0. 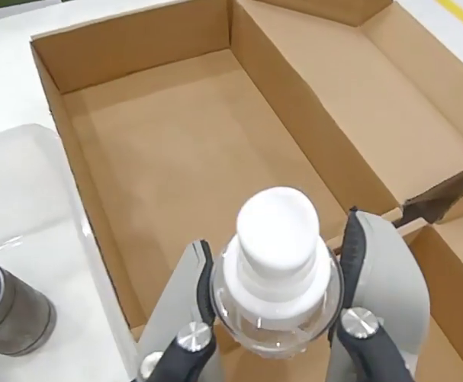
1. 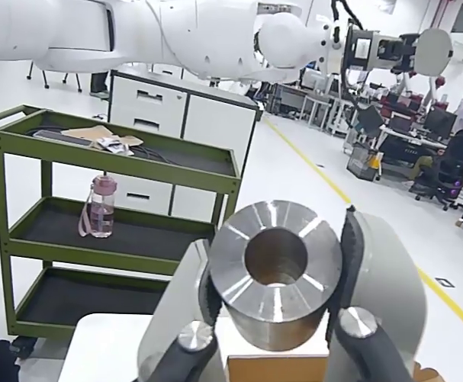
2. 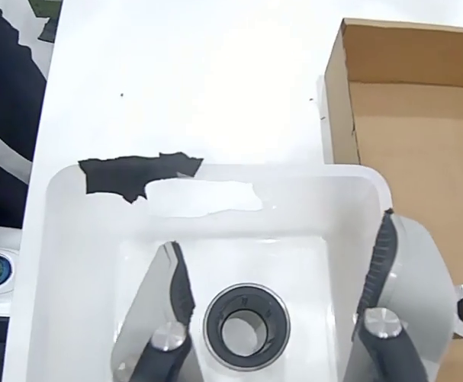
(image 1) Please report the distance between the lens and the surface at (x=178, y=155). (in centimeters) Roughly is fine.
~135 cm
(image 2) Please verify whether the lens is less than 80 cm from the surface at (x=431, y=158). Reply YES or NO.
YES
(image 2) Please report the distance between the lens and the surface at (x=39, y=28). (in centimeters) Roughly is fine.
~117 cm
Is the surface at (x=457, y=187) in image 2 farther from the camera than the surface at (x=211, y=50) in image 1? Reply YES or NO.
NO
